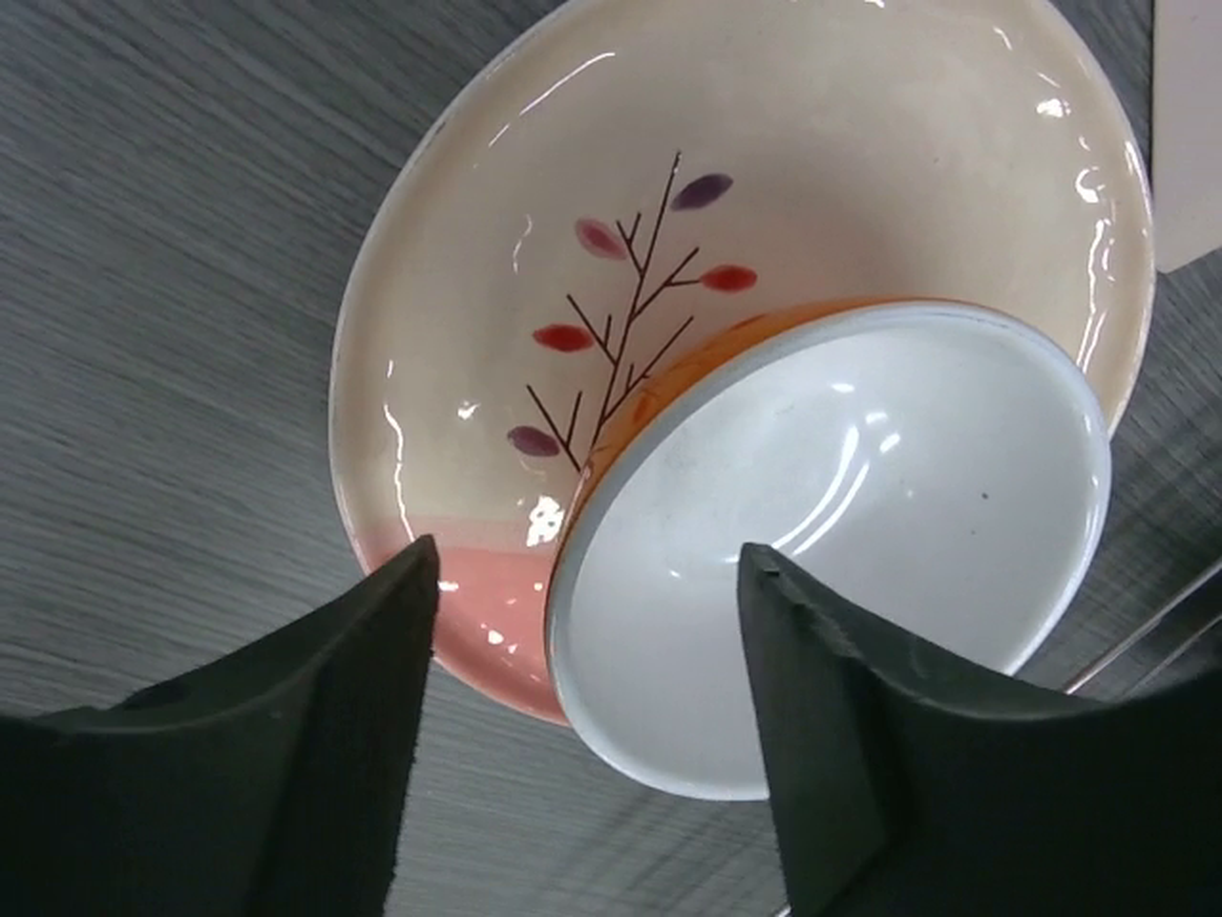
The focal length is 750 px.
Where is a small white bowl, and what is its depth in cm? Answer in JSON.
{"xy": [860, 514], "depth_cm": 19.2}
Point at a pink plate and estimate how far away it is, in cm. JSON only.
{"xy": [821, 172], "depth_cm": 16.8}
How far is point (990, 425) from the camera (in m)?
0.156
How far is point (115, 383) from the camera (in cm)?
15.5
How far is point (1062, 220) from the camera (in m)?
0.181
